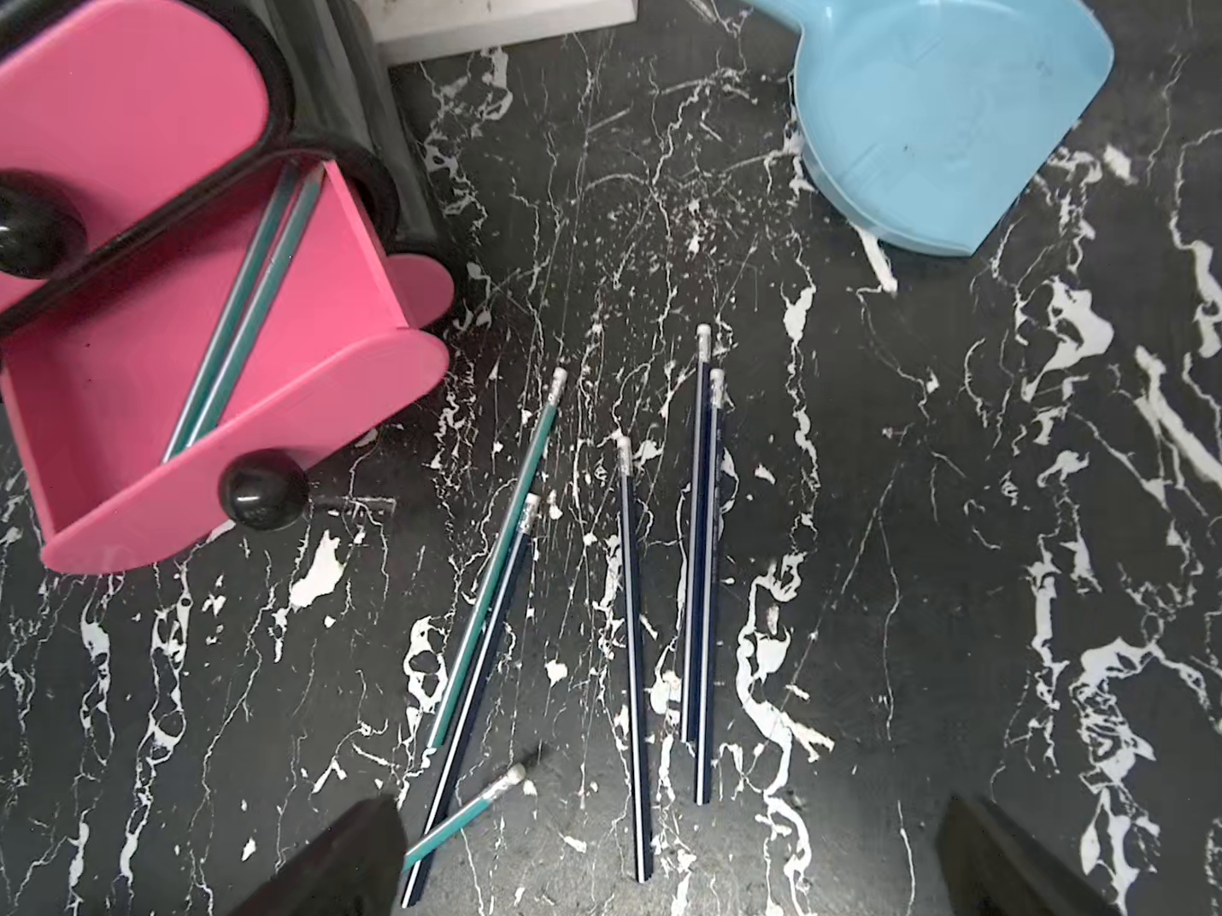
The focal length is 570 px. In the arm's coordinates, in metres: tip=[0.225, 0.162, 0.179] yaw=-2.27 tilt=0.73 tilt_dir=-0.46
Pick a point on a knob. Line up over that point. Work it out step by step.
Knob: pixel (261, 486)
Where the gripper would land: (755, 719)
Error right in the picture ≈ -0.182 m
Error up in the picture ≈ 0.083 m
Picture right, in the arm's axes = (cos(yaw), sin(yaw)) = (cos(-2.27), sin(-2.27)) = (-0.644, -0.765)
Picture up, in the arm's axes = (-sin(yaw), cos(yaw)) = (0.765, -0.644)
Move = error right · picture right + error up · picture up = -0.182 · (-0.644, -0.765) + 0.083 · (0.765, -0.644) = (0.181, 0.086) m
Goal = tip + move = (0.225, 0.162) + (0.181, 0.086) = (0.406, 0.248) m
Distance to move = √(0.181² + 0.086²) = 0.200 m
Lined up already (within 0.02 m)? 0.200 ≥ 0.02, so no
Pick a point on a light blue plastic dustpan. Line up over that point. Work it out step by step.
Light blue plastic dustpan: pixel (950, 77)
Where the gripper would land: (755, 719)
Error right in the picture ≈ 0.107 m
Error up in the picture ≈ 0.295 m
Picture right, in the arm's axes = (cos(yaw), sin(yaw)) = (cos(-2.27), sin(-2.27)) = (-0.644, -0.765)
Picture up, in the arm's axes = (-sin(yaw), cos(yaw)) = (0.765, -0.644)
Move = error right · picture right + error up · picture up = 0.107 · (-0.644, -0.765) + 0.295 · (0.765, -0.644) = (0.157, -0.272) m
Goal = tip + move = (0.225, 0.162) + (0.157, -0.272) = (0.382, -0.110) m
Distance to move = √(0.157² + (-0.272)²) = 0.314 m
Lined up already (within 0.02 m)? 0.314 ≥ 0.02, so no
